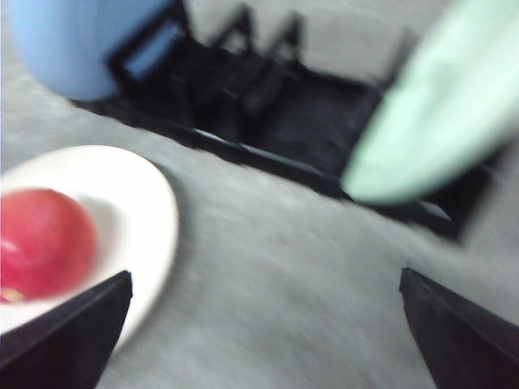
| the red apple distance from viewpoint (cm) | 23.7 |
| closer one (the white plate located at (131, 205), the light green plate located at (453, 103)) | light green plate |
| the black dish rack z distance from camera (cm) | 33.9 |
